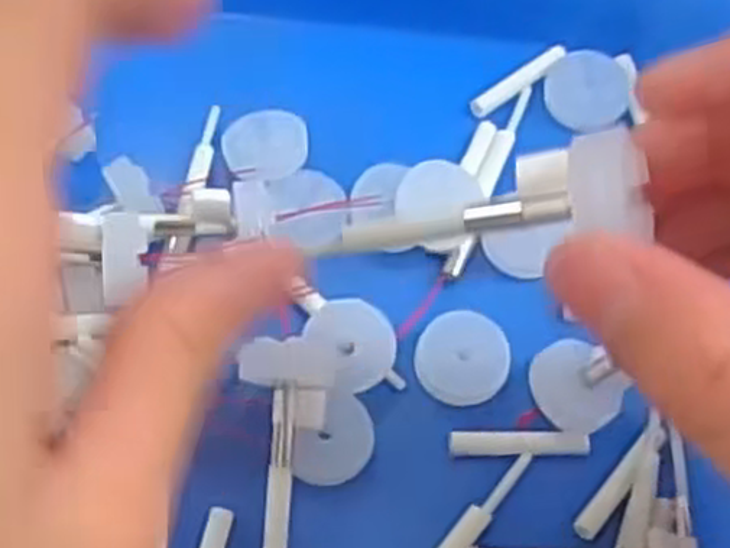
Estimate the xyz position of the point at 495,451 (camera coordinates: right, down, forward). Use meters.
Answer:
(0.028, 0.039, 0.238)

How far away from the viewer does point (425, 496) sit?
23.4cm

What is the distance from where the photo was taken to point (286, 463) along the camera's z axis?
0.224 metres

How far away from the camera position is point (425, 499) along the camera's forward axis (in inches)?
9.22

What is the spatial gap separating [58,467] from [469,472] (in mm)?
126

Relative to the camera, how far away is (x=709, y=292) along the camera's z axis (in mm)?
146

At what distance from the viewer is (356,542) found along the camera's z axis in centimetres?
22.9

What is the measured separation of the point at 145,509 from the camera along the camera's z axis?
0.137 meters

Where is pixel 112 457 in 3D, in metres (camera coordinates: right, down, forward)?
(-0.033, 0.024, 0.134)

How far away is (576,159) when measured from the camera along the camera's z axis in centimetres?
15.7

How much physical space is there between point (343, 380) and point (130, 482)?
10.5cm

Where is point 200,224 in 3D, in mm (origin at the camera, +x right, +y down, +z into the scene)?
(-37, -11, 241)

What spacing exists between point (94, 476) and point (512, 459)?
0.125 m

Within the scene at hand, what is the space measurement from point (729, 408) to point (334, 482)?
0.359 ft

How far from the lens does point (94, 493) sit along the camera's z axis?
130mm

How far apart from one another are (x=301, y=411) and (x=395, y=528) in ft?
0.108

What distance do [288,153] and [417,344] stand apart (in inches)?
2.27

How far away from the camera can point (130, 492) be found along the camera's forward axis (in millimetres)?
135
